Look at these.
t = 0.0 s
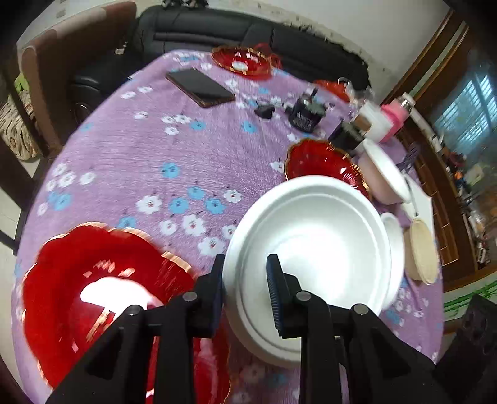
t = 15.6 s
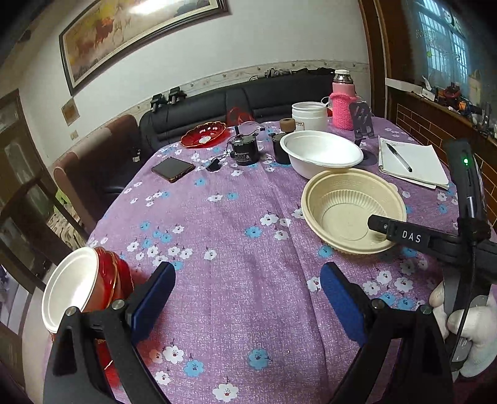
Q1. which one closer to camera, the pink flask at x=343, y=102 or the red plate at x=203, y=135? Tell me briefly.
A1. The pink flask is nearer.

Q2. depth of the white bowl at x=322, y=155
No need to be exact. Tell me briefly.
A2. Roughly 0.36 metres.

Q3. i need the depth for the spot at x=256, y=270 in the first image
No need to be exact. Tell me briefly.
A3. About 0.12 metres.

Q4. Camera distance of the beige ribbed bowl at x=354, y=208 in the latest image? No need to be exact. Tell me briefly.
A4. Somewhere near 0.26 metres.

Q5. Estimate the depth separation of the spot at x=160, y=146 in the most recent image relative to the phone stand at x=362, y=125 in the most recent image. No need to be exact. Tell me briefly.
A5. The spot at x=160, y=146 in the most recent image is farther by 1.09 metres.

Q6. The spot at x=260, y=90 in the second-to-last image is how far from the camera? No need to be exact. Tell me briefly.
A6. Depth: 0.37 metres.

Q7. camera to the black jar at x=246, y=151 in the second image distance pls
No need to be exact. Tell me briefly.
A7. The camera is 0.41 metres from the black jar at x=246, y=151 in the second image.

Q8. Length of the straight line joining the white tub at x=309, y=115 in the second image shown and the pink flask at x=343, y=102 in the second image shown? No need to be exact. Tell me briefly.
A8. Best guess: 0.18 metres.

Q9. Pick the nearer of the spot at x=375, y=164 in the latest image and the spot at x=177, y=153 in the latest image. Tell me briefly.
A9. The closer one is the spot at x=375, y=164 in the latest image.

